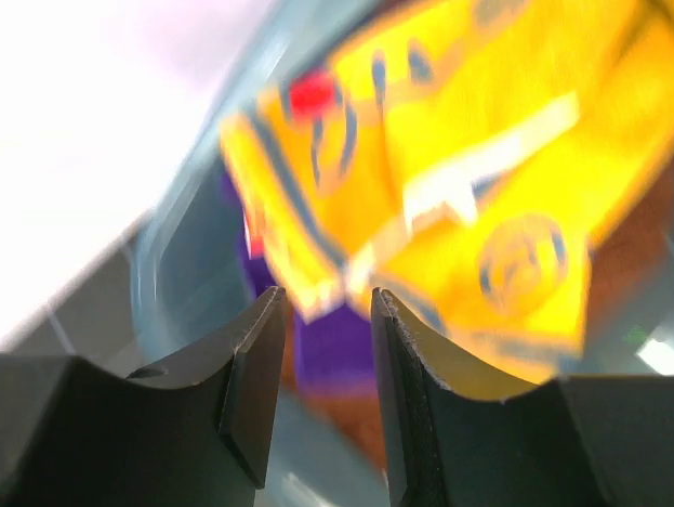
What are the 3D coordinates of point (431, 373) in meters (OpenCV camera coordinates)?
(0.017, 0.022, 0.077)

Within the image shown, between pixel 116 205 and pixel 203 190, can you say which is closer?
pixel 203 190

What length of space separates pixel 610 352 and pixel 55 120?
433 mm

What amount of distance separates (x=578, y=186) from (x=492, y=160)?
0.04m

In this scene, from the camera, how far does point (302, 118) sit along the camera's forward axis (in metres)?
0.24

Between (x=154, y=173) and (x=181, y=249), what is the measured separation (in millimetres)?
103

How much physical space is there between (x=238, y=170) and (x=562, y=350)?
0.645ft

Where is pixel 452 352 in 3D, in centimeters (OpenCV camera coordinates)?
(2.5, 2.1, 9.0)

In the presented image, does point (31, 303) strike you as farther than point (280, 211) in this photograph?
Yes

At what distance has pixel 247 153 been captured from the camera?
0.24 metres

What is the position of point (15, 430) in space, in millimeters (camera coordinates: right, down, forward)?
(-23, 13, 30)

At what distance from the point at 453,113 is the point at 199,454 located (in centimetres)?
19.8

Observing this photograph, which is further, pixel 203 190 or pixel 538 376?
pixel 203 190

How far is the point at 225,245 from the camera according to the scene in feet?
0.90

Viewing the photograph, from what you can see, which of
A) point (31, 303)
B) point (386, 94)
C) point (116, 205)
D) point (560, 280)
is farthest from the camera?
point (31, 303)

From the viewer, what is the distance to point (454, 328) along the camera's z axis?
0.23 m

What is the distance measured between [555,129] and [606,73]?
0.105 feet

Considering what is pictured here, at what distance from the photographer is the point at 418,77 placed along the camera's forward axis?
8.83 inches

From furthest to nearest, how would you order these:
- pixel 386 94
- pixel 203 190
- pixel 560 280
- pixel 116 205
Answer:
pixel 116 205, pixel 203 190, pixel 386 94, pixel 560 280

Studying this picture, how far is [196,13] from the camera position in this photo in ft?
1.03

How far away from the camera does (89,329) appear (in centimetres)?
36.2

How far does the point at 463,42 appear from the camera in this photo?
21.7 cm

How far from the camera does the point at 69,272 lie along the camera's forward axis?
1.171ft
